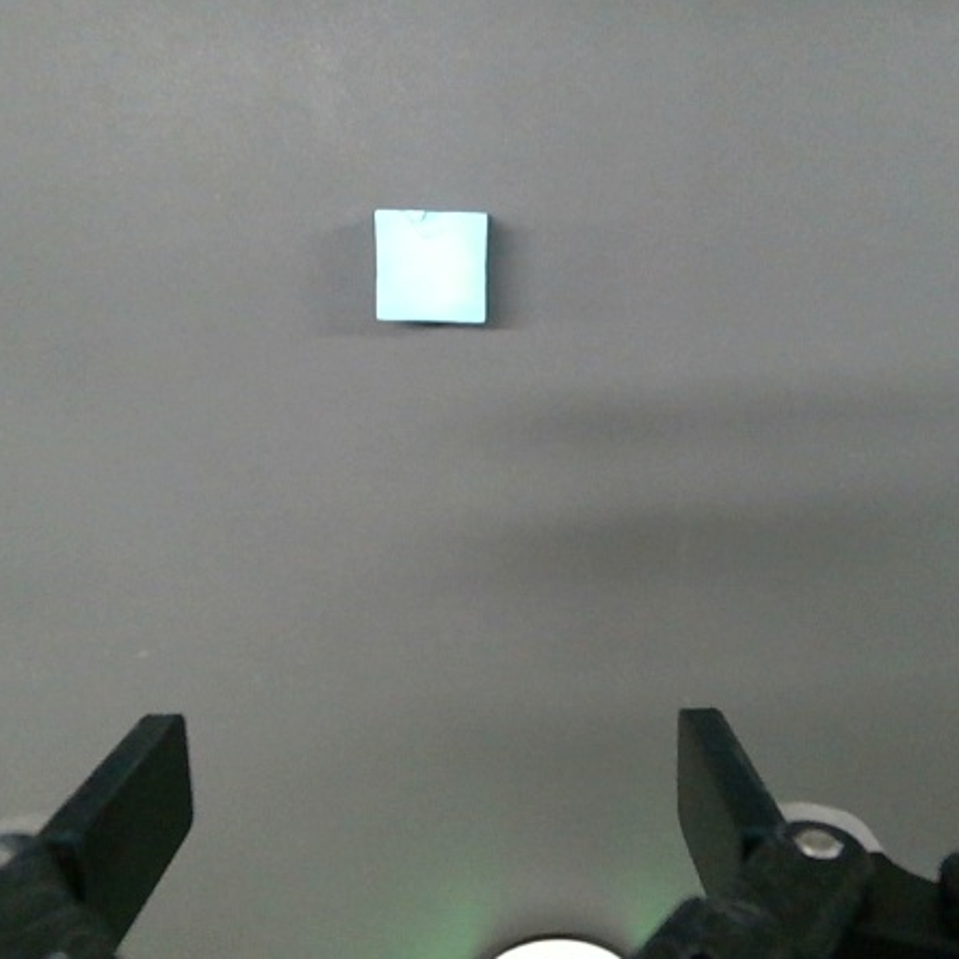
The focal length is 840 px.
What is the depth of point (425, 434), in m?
0.542
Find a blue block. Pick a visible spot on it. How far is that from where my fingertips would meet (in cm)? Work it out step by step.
Where the fingertips would meet: at (436, 766), depth ≈ 16.4 cm
Blue block: at (431, 254), depth ≈ 46.6 cm
Forward = object depth - fingertip depth = 46.6 - 16.4 = 30.2 cm
Right of the fingertips ≈ -2.2 cm
Down from the fingertips ≈ -17.0 cm
Straight-line distance = √(forward² + right² + down²) = √(30.2² + (-2.2)² + (-17.0)²) = 34.7 cm
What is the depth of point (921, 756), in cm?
60.6
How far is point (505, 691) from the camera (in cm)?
59.3
